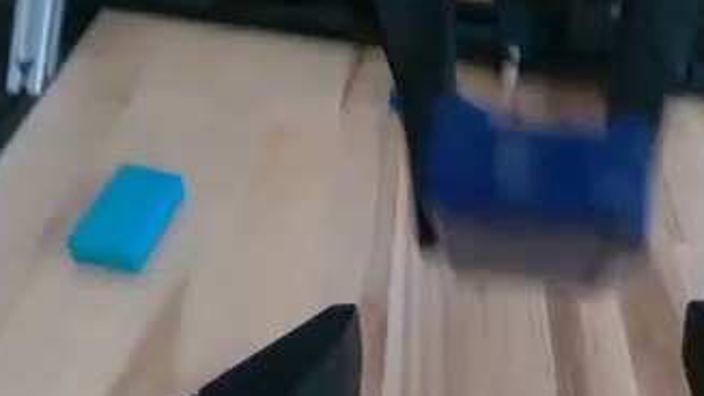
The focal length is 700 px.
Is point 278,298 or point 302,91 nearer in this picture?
point 278,298

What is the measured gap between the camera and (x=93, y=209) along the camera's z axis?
387 millimetres

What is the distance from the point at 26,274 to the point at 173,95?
16.0cm

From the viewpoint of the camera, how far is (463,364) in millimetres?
350

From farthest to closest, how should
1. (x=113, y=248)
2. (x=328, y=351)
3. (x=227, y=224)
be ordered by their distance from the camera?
1. (x=227, y=224)
2. (x=113, y=248)
3. (x=328, y=351)

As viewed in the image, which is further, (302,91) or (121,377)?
(302,91)

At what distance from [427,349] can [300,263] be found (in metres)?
0.086

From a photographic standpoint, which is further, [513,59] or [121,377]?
[513,59]

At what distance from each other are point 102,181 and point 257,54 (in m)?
0.160

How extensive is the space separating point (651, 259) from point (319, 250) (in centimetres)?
20.3

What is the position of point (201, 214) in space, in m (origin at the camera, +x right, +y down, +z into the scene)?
(-0.083, 0.009, 0.414)

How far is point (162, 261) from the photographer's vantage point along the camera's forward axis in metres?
0.386

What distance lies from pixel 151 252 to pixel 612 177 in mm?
323

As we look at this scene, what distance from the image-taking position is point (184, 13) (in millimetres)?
553

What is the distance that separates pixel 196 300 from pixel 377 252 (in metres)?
0.100

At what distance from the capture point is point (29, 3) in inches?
18.94

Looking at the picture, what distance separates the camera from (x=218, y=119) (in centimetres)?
47.5

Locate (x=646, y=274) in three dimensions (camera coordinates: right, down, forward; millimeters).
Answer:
(179, 46, 400)

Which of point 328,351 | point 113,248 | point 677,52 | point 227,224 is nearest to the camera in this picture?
point 328,351

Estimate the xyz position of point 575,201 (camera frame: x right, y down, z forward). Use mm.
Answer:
(35, 0, 104)

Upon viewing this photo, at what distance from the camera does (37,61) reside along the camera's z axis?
18.98 inches

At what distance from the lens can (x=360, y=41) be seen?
0.546m

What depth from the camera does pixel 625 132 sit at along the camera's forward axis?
0.347 ft
